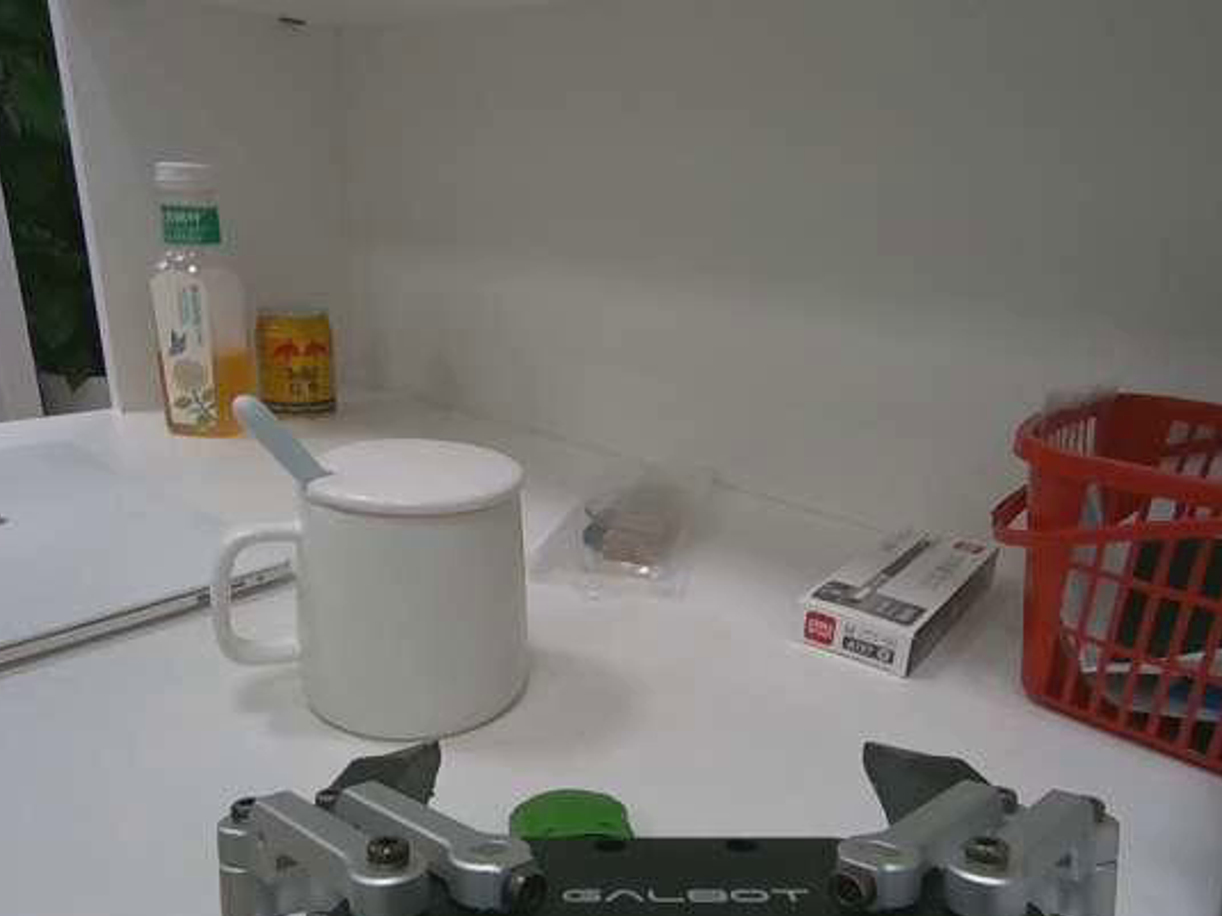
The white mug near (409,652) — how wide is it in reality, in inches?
4.5 in
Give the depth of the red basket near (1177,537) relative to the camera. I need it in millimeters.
312 mm
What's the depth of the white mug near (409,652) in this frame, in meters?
0.328 m
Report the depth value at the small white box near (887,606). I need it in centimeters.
42.6 cm
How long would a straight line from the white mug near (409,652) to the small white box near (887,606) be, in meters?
0.227 m
